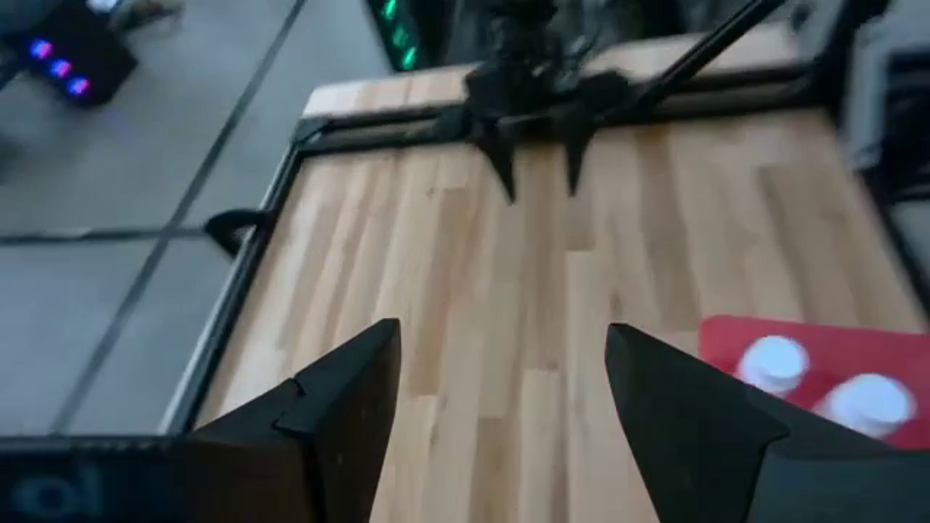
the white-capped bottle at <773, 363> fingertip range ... 35.1 cm
